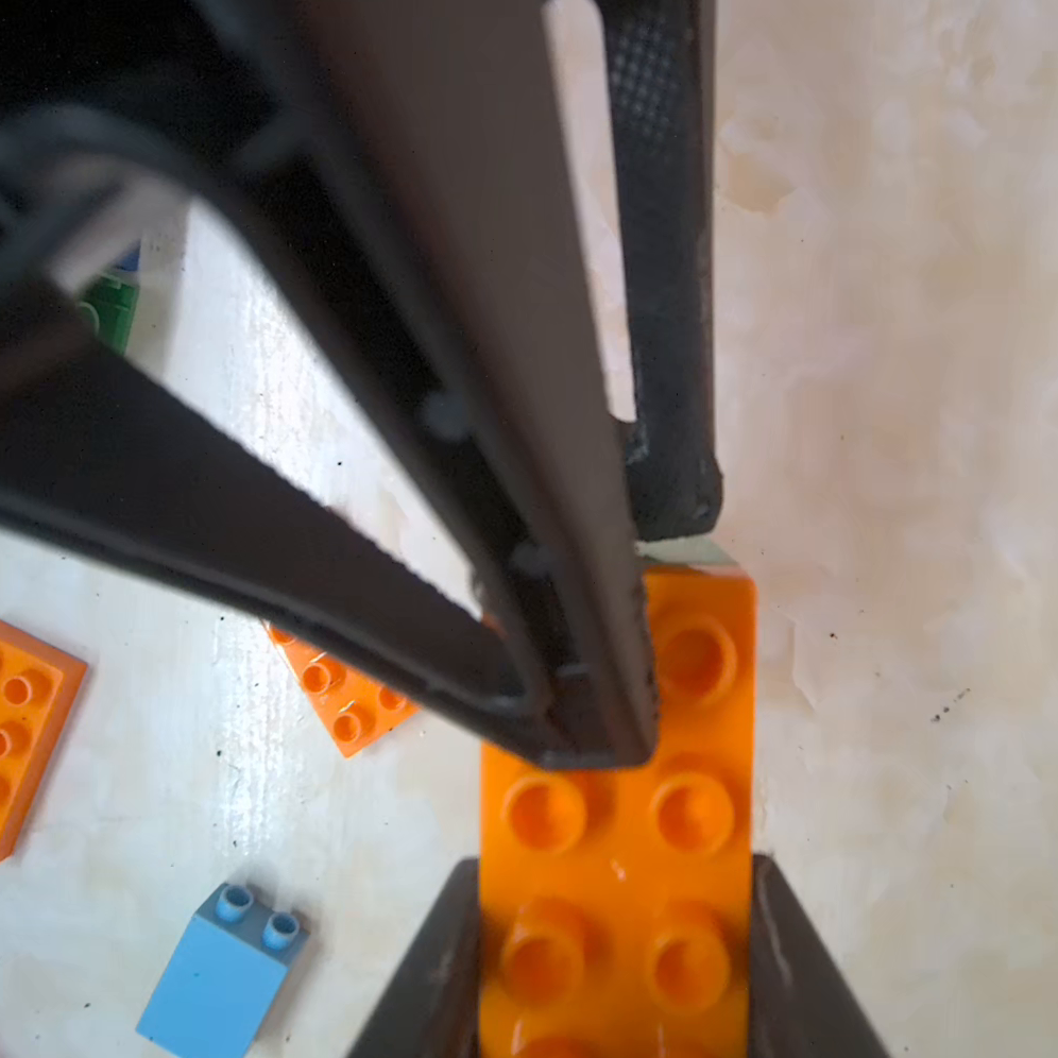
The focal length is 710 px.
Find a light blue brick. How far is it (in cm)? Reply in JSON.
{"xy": [242, 940], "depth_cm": 21.1}
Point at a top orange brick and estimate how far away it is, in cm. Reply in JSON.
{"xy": [1, 711], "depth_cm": 21.4}
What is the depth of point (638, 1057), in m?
0.080
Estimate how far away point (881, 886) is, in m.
0.225
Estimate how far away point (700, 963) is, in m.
0.079
